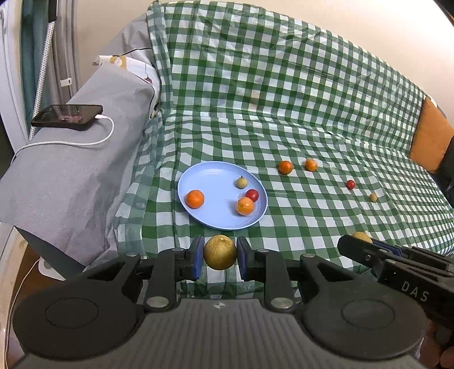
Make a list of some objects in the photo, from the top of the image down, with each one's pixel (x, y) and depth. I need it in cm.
- black smartphone: [79, 117], 30.3 cm
- orange fruit: [311, 165], 58.8 cm
- orange fruit: [285, 167], 55.5 cm
- blue plate: [216, 180], 49.3 cm
- small tan fruit: [241, 182], 48.6 cm
- red round fruit: [350, 184], 57.2 cm
- red round fruit: [252, 194], 46.0 cm
- gray fabric cover: [70, 197], 24.0 cm
- orange fruit: [195, 199], 41.6 cm
- orange fruit: [245, 205], 42.0 cm
- small tan fruit: [220, 252], 12.5 cm

